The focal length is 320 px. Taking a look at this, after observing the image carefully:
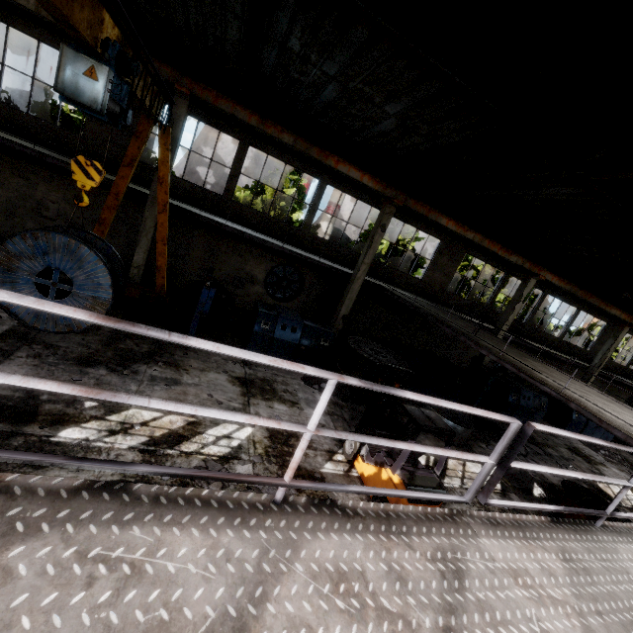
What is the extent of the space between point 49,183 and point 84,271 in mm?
10506

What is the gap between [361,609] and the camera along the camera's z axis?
114cm

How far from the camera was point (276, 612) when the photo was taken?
1026 millimetres

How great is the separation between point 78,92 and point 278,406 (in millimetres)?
8218

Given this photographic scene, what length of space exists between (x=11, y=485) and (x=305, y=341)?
1147cm

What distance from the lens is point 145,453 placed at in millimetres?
6270

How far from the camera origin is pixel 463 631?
1213mm

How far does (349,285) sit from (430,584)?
557 inches

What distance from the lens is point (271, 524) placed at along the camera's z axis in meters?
1.31

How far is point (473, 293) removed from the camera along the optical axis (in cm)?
3006

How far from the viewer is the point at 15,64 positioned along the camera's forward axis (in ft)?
246

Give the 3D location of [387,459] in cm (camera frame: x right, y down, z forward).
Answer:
(165, 334, 739)

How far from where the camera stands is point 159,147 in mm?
9922

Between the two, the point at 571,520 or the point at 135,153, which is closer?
the point at 571,520

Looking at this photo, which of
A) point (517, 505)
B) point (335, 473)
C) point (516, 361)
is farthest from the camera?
point (516, 361)

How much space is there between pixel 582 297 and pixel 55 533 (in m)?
25.1

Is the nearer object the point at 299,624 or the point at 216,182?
the point at 299,624

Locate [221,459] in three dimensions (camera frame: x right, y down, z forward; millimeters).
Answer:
(-2074, 3106, 6879)

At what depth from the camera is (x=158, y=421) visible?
23.5 ft

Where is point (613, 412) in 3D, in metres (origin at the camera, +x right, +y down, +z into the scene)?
(7.11, 2.31, 7.57)

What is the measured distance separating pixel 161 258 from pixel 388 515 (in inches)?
480

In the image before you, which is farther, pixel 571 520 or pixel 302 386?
pixel 302 386

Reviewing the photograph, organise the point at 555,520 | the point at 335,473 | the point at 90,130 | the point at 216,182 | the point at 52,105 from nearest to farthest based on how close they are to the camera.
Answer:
the point at 555,520, the point at 335,473, the point at 90,130, the point at 52,105, the point at 216,182
